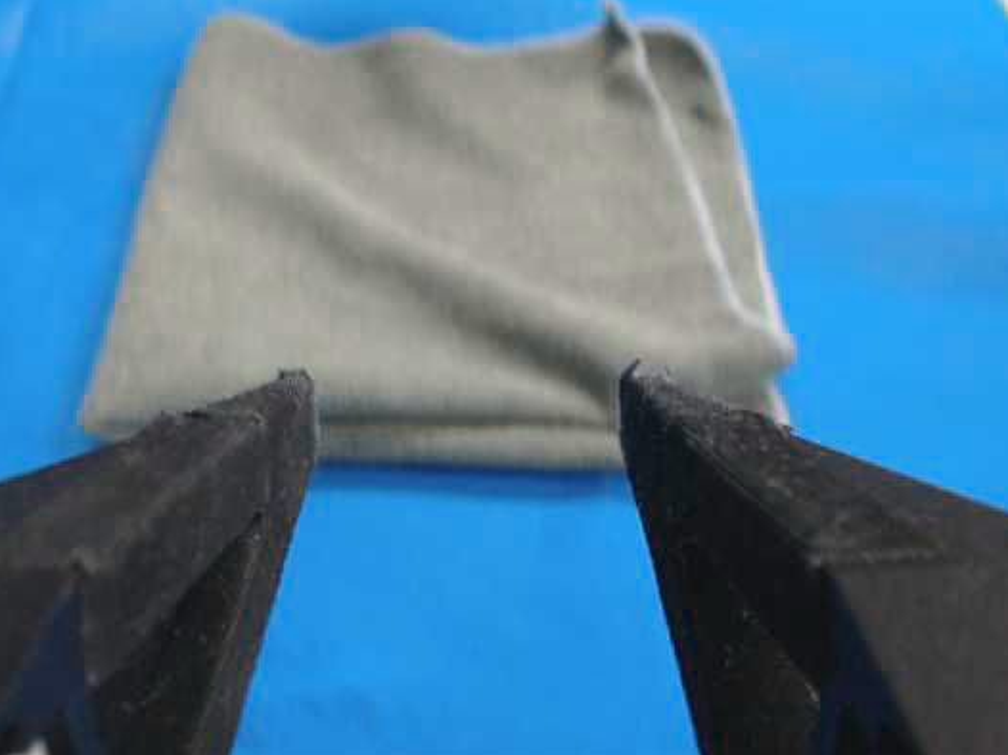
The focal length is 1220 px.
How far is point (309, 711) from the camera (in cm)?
35.4
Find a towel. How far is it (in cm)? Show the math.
Location: (426, 230)
Endpoints: (133, 237), (759, 237)
Span in pixels = 759 − 133 = 626 px
Physical span ≈ 24.3 cm
Depth = focal length × physical span / span in pixels = 1220 × 24.3 / 626 = 47.4 cm
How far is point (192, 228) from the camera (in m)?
0.47
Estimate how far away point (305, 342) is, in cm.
43.1
